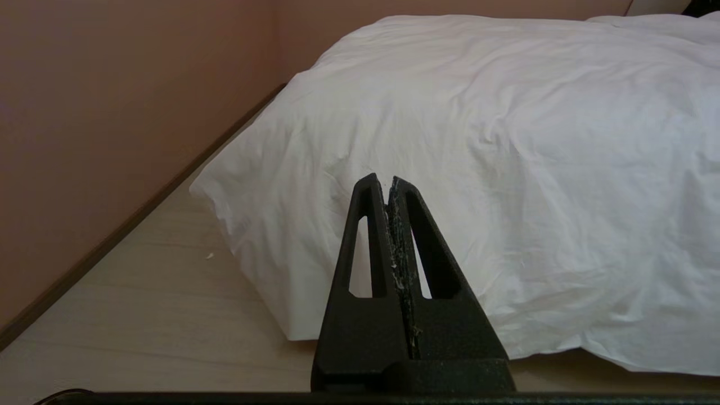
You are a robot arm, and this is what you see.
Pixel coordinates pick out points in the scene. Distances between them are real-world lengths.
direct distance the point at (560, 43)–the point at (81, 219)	154.6 cm
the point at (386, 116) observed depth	59.4 cm
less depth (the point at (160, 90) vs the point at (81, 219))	The point at (81, 219)
